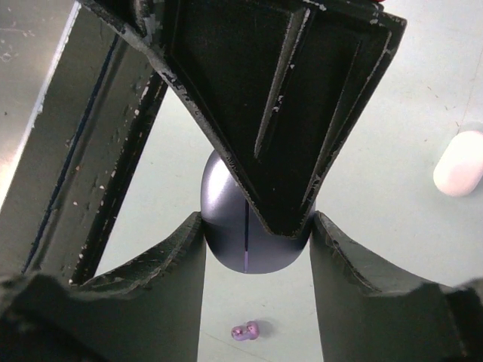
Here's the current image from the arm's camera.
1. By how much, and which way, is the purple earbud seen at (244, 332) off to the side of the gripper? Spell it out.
Left by two centimetres.
